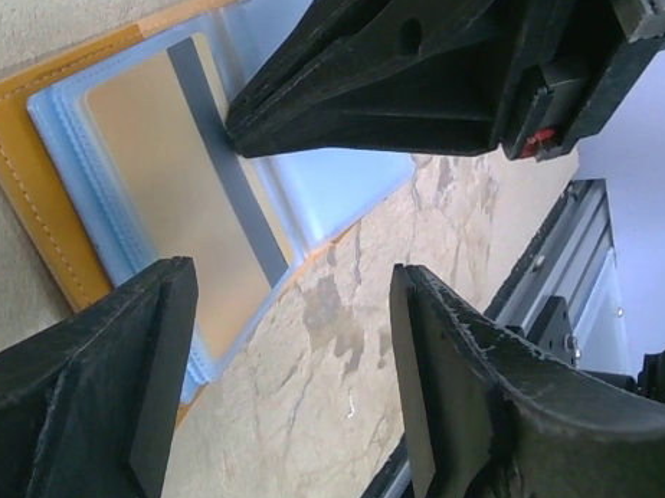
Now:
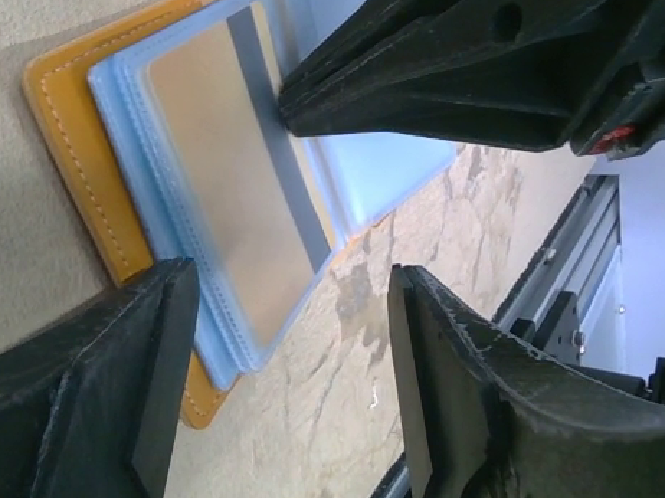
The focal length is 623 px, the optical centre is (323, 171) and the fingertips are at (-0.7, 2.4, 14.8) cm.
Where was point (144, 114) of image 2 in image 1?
[84, 139]
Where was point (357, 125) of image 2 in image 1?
[302, 143]
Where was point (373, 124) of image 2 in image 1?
[317, 141]
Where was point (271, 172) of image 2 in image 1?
[221, 192]
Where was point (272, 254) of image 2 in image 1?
[226, 270]
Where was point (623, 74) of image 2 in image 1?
[526, 78]
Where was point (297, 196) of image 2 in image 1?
[249, 214]
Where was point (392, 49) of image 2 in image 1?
[318, 69]
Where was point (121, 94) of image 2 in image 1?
[61, 120]
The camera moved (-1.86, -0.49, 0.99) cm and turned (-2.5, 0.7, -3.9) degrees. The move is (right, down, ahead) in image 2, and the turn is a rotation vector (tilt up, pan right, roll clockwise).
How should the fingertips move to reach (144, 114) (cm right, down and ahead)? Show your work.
In image 1: (84, 139)
Lens distortion: small
With the camera's turn undone = (84, 139) rotated by (2.5, -0.7, 3.9) degrees = (78, 95)
Disparity in x = 78 - 144 = -66 px
Pixels from centre = 78 - 323 = -245 px
Depth = (focal length * move right - pixels from centre * move ahead) / disparity = (623 * (-1.86) - (-245) * 0.99) / (-66) = (-1158.78 - (-242.55)) / (-66) = -916.23 / (-66) = 13.9 cm
Right of the camera = (x - centre x) * depth / focal length = (144 - 323) * 13.9 / 623 = -4.0 cm
Down from the camera = (y - centre y) * depth / focal length = (114 - 171) * 13.9 / 623 = -1.3 cm
Offset = (right, down, depth) - fingertips = (-4.0, -1.3, 13.9) - (-0.7, 2.4, 14.8) = (-3.3, -3.7, -0.9) cm
Would the fingertips close on that exact spot? no
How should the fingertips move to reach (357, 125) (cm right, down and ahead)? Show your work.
In image 1: (302, 143)
Lens distortion: small
With the camera's turn undone = (302, 143) rotated by (2.5, -0.7, 3.9) degrees = (297, 114)
Disparity in x = 297 - 357 = -60 px
Pixels from centre = 297 - 323 = -26 px
Depth = (focal length * move right - pixels from centre * move ahead) / disparity = (623 * (-1.86) - (-26) * 0.99) / (-60) = (-1158.78 - (-25.74)) / (-60) = -1133.04 / (-60) = 18.9 cm
Right of the camera = (x - centre x) * depth / focal length = (357 - 323) * 18.9 / 623 = 1.0 cm
Down from the camera = (y - centre y) * depth / focal length = (125 - 171) * 18.9 / 623 = -1.4 cm
Offset = (right, down, depth) - fingertips = (1.0, -1.4, 18.9) - (-0.7, 2.4, 14.8) = (1.7, -3.8, 4.1) cm
Would the fingertips close on that exact spot? no
